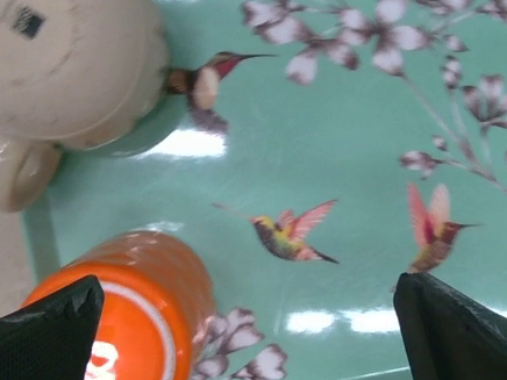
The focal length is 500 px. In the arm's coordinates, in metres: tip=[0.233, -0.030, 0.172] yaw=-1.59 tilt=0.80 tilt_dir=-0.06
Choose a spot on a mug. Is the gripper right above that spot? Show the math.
Mug: pixel (54, 31)
Where the gripper would land: (260, 232)
Gap right in the image ≈ -0.085 m
Gap up in the image ≈ 0.091 m
Image right, in the arm's axes = (cos(yaw), sin(yaw)) = (cos(-1.59), sin(-1.59)) = (-0.019, -1.000)
Image up, in the arm's axes = (-sin(yaw), cos(yaw)) = (1.000, -0.019)
Move = gap right × image right + gap up × image up = -0.085 × (-0.019, -1.000) + 0.091 × (1.000, -0.019) = (0.093, 0.083) m
Goal = tip + move = (0.233, -0.030) + (0.093, 0.083) = (0.326, 0.053) m
Distance to move = √(0.093² + 0.083²) = 0.125 m
Lined up (within 0.02 m)? 0.125 ≥ 0.02, so no
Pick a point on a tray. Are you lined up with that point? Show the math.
Tray: pixel (498, 87)
Where the gripper would land: (260, 232)
Gap right in the image ≈ 0.145 m
Gap up in the image ≈ 0.089 m
Image right, in the arm's axes = (cos(yaw), sin(yaw)) = (cos(-1.59), sin(-1.59)) = (-0.019, -1.000)
Image up, in the arm's axes = (-sin(yaw), cos(yaw)) = (1.000, -0.019)
Move = gap right × image right + gap up × image up = 0.145 × (-0.019, -1.000) + 0.089 × (1.000, -0.019) = (0.086, -0.147) m
Goal = tip + move = (0.233, -0.030) + (0.086, -0.147) = (0.319, -0.177) m
Distance to move = √(0.086² + (-0.147)²) = 0.170 m
Lined up (within 0.02 m)? 0.170 ≥ 0.02, so no
